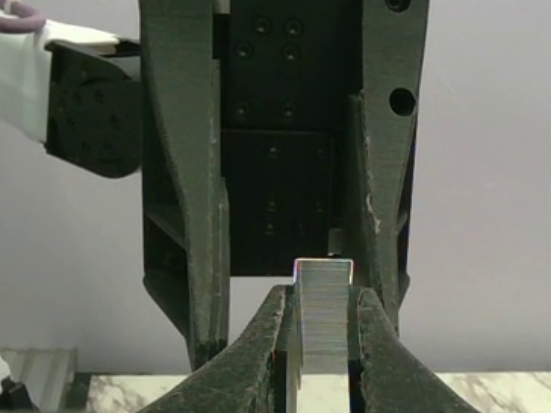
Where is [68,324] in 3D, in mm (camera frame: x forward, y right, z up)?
(812, -243, -141)

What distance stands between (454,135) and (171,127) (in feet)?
2.185

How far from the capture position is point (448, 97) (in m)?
0.778

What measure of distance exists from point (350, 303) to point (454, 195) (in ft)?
2.385

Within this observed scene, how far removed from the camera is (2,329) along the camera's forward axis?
801mm

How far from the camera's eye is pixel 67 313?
2.644 ft

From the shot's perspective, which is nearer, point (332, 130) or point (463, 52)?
point (332, 130)

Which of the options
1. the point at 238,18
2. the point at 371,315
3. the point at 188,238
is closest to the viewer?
the point at 371,315

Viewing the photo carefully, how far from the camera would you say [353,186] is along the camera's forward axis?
18.5 centimetres

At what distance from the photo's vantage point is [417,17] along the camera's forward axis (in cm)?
19.6

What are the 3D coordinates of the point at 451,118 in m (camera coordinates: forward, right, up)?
(0.787, 0.216, 0.107)

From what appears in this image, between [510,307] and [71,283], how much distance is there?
22.77 inches

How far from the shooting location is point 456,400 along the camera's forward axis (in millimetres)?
81

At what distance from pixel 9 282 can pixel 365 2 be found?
27.01 inches

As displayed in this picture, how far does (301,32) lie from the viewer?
205 millimetres

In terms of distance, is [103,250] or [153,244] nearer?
[153,244]

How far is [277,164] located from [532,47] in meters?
0.662

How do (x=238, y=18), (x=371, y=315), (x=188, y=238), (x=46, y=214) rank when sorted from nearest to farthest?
(x=371, y=315)
(x=188, y=238)
(x=238, y=18)
(x=46, y=214)

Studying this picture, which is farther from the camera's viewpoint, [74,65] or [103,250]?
[103,250]

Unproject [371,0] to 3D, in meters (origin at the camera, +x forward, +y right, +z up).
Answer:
(0.196, 0.029, 0.062)

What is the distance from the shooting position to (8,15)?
1.247 feet

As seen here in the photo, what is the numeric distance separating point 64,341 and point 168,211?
672 millimetres

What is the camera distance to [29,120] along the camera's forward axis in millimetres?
354
